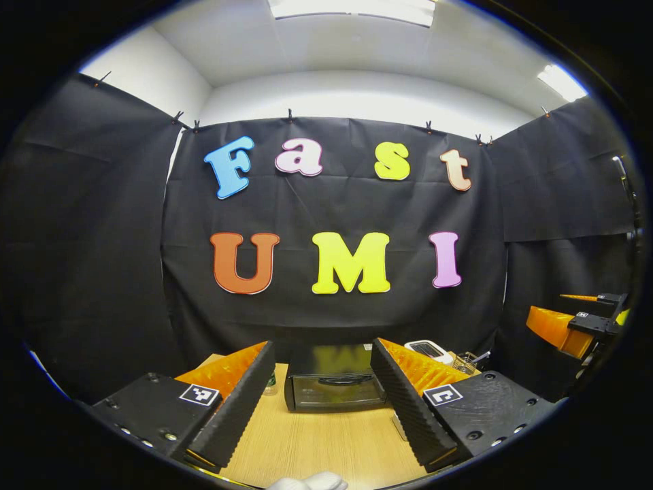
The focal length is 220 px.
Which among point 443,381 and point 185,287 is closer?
point 443,381

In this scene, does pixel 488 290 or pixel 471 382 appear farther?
pixel 488 290

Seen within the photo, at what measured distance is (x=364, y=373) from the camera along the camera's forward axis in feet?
1.491

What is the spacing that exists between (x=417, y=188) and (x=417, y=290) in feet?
1.798

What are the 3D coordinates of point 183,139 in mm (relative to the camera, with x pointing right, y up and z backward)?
(-790, 669, -876)

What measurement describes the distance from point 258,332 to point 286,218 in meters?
0.572

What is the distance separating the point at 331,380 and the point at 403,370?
449mm

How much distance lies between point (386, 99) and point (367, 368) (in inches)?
60.99

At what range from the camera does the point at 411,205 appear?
3.117 ft

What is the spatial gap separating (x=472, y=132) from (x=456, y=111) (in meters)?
0.222

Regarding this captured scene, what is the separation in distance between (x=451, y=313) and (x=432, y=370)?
101.4 cm

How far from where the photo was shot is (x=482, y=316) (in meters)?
0.858

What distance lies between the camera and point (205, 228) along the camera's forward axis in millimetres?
873

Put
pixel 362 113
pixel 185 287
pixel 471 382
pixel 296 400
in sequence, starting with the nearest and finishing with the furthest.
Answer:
pixel 471 382 → pixel 296 400 → pixel 185 287 → pixel 362 113

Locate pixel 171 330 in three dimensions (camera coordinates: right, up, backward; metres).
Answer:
(-0.733, -0.452, -0.756)

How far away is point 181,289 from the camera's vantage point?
2.644ft

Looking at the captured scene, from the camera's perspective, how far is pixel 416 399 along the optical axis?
0.062m

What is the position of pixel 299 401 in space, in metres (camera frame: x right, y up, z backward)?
(-0.071, -0.463, -0.425)

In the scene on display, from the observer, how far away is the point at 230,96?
40.98 inches

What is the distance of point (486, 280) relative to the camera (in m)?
0.870

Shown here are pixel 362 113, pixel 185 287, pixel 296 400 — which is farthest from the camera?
pixel 362 113

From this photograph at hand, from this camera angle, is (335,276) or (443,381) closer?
(443,381)

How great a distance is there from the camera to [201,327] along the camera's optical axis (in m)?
0.812
